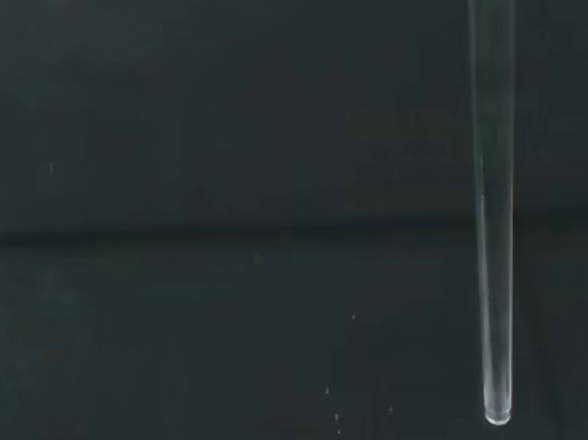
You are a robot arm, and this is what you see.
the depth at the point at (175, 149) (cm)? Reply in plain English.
The range from the camera to the point at (175, 149) is 66 cm.
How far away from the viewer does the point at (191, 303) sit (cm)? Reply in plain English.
Measured from the camera, the point at (191, 303) is 57 cm away.
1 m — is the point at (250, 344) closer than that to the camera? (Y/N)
Y
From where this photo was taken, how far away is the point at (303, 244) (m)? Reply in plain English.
The distance between the lens and the point at (303, 244) is 0.59 m.
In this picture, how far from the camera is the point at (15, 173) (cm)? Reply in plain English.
From the viewpoint of this photo, the point at (15, 173) is 65 cm away.
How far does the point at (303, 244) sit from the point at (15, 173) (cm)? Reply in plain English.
The real-world distance between the point at (15, 173) and the point at (303, 244) is approximately 20 cm.
